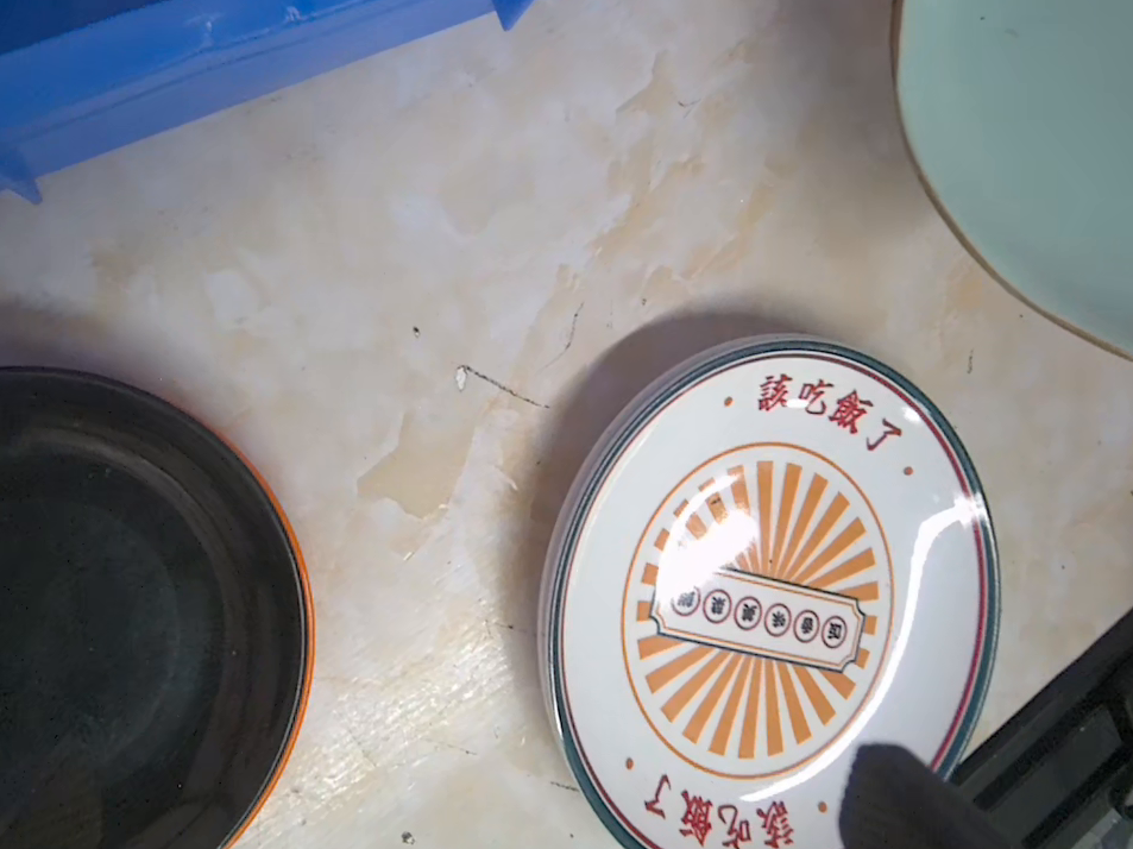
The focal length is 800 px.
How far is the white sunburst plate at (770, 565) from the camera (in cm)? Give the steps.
Real size ≈ 18.0 cm
Edges: (584, 789), (950, 430)
Apparent size = √((950 − 584)² + (789 − 430)²) = 513 px
Depth = focal length × real size / apparent size = 800 × 18.0 / 513 = 28.1 cm
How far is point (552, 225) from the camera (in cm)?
27.5
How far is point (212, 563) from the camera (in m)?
0.23
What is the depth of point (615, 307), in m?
0.28
